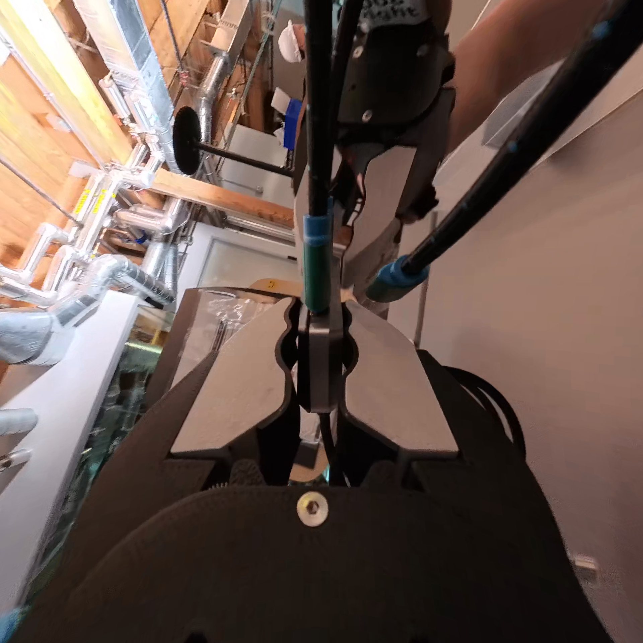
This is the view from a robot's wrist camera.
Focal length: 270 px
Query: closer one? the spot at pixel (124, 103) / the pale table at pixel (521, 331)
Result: pale table at pixel (521, 331)
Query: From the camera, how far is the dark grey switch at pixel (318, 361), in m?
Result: 0.099
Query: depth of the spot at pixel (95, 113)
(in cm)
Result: 222.0
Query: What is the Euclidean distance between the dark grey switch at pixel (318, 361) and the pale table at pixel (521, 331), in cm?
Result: 28.9
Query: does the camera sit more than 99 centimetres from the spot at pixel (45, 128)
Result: Yes.
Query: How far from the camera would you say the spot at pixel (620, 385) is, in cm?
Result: 19.7
